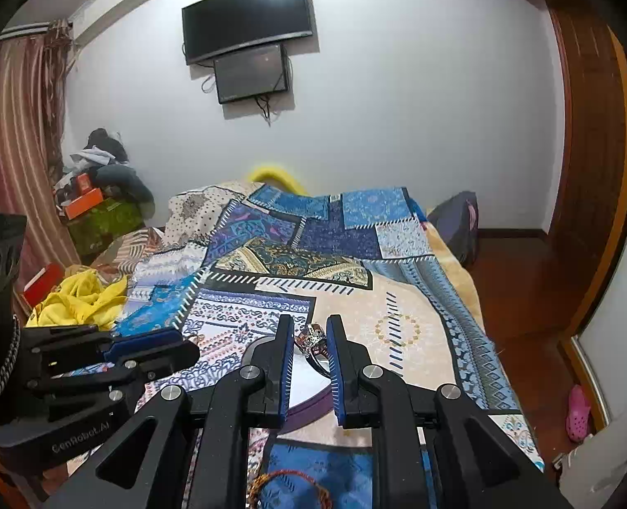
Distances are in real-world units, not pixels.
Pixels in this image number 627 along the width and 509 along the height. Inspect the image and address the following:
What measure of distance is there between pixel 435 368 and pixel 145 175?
1918mm

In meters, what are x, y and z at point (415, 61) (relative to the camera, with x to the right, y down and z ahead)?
(0.562, -1.051, 1.007)

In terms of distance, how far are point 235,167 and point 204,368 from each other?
4.542 ft

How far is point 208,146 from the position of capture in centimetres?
135.3

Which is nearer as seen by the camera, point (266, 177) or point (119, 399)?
point (119, 399)

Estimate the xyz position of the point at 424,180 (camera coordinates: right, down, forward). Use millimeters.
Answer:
(657, -440, 1370)

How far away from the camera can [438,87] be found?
1.07 m

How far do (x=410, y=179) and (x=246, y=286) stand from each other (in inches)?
51.73

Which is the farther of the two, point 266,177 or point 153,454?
point 266,177

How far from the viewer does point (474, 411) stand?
0.175 ft

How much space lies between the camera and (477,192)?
4.467 feet

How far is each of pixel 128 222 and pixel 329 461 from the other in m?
1.86

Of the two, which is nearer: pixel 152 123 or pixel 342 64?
pixel 342 64

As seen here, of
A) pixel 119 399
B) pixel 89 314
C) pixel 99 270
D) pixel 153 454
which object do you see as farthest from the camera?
pixel 99 270

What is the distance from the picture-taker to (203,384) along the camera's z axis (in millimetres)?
232

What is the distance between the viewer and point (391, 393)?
0.217ft

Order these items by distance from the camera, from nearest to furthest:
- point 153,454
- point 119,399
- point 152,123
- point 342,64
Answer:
1. point 153,454
2. point 119,399
3. point 342,64
4. point 152,123

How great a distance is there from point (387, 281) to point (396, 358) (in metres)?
0.14

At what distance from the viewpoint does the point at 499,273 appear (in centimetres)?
122.5

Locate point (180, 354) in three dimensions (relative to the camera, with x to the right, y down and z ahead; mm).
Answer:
(-80, 60, 130)

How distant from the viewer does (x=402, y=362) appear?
234 mm

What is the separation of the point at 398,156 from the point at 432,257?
0.99 metres

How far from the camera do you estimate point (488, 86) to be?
0.99 meters
